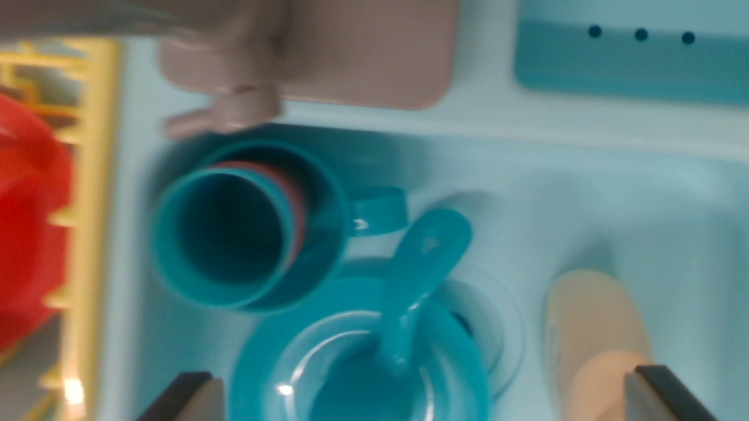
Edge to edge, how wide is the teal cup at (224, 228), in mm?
about 60 millimeters

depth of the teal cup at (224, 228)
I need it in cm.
about 27.6 centimeters

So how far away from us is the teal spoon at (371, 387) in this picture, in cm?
about 28.6 centimeters

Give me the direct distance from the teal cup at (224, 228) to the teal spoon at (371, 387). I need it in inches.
about 3.0 inches

